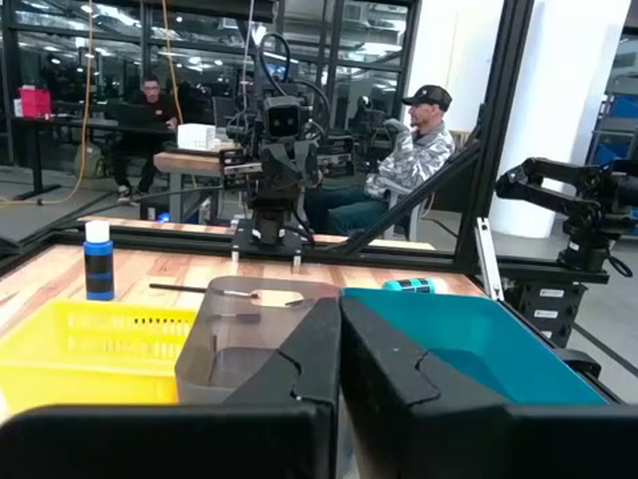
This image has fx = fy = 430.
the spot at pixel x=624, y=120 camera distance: 409.0cm
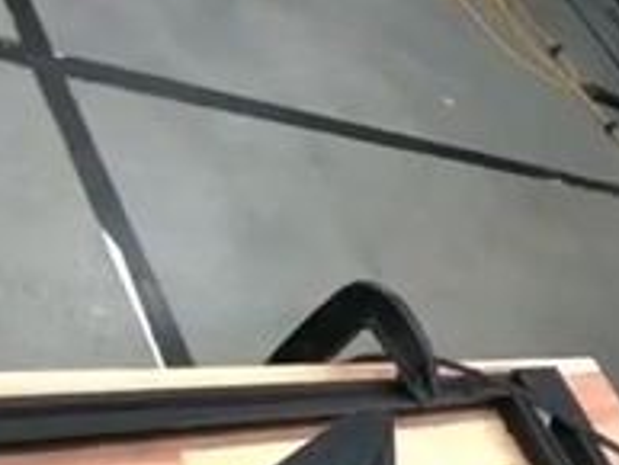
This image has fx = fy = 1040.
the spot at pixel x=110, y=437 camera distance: 53.4cm
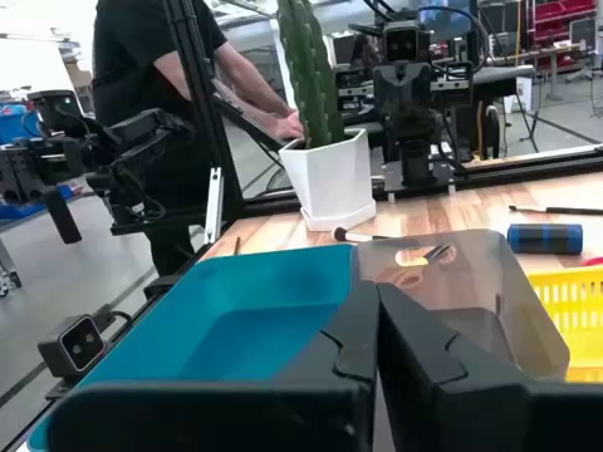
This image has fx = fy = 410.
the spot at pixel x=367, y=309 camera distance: 8.5cm
